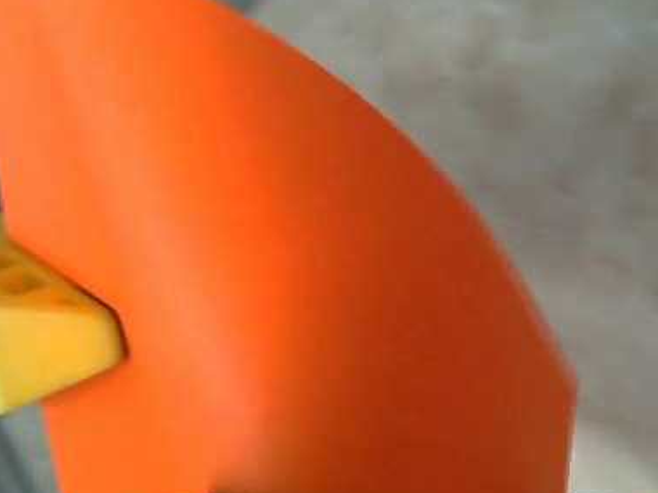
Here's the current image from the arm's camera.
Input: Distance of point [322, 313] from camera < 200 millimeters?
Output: Yes.
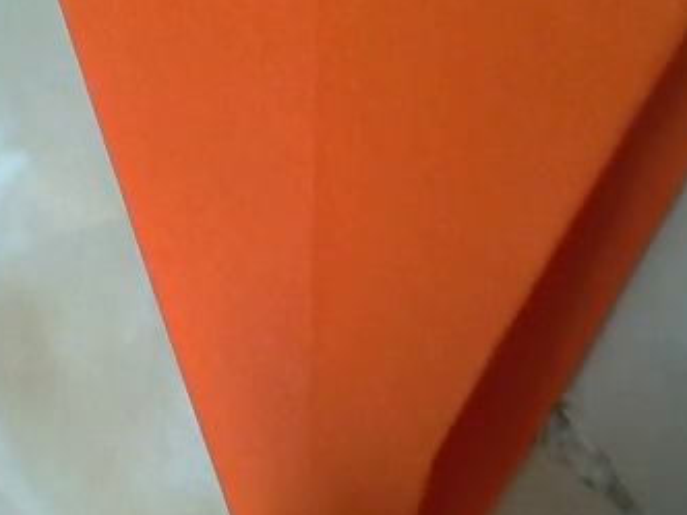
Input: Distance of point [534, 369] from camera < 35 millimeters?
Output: No.
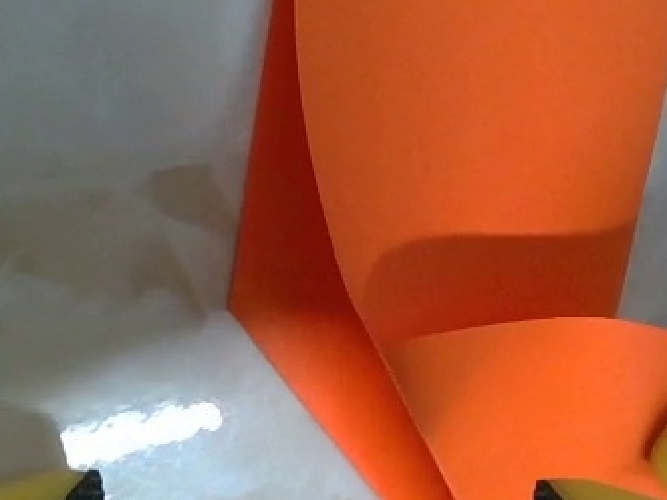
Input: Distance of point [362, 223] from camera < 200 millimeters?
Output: Yes.
